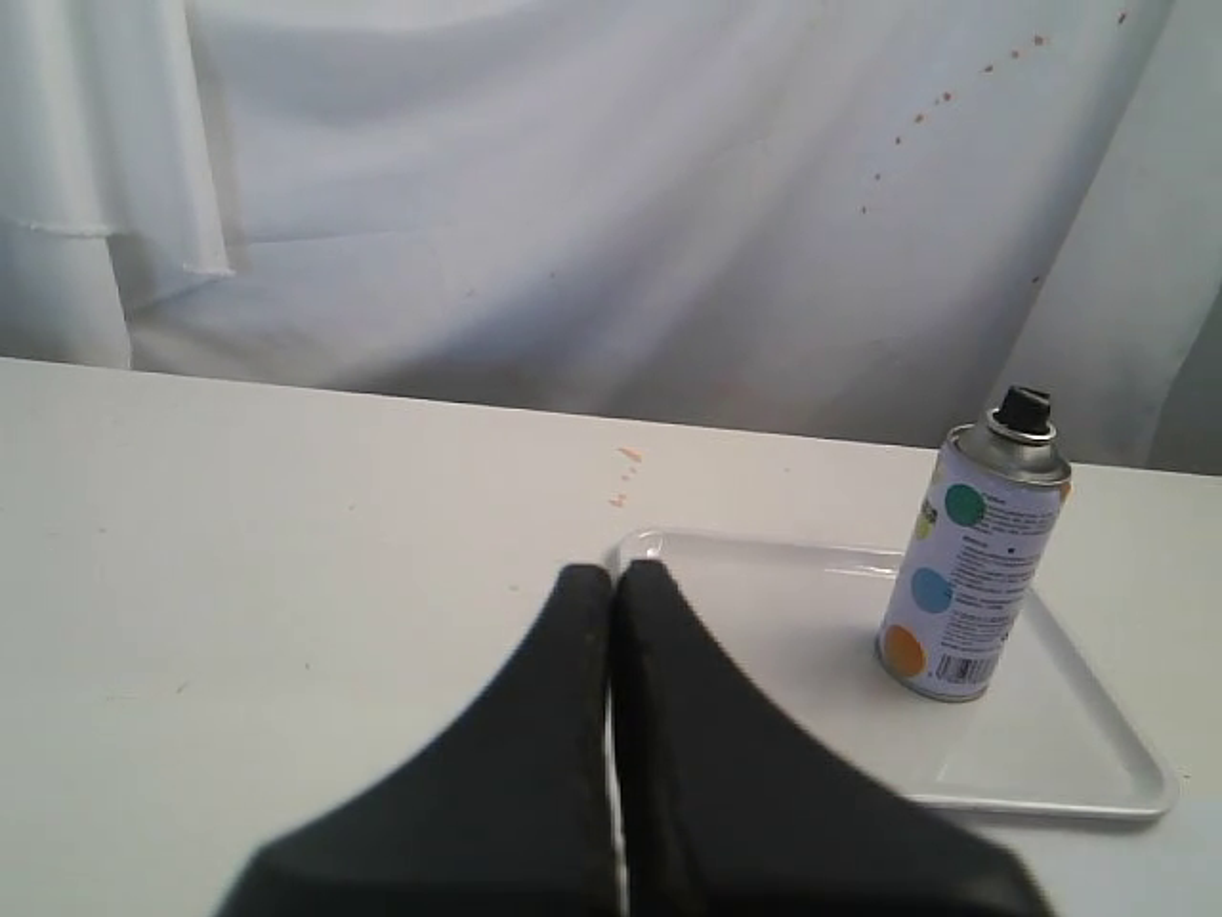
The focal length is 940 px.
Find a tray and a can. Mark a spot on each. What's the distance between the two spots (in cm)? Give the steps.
Tray: pixel (1045, 746), depth ≈ 48.6 cm
Can: pixel (999, 486), depth ≈ 45.8 cm
Offset in the image plane ≈ 13.9 cm
Depth offset = 48.6 - 45.8 = 2.8 cm
Distance = √(offset in the image plane² + depth offset²) = √(13.9² + 2.8²) = 14.2 cm
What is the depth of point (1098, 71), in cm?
83.4
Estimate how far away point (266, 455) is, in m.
0.641
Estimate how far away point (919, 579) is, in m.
0.499
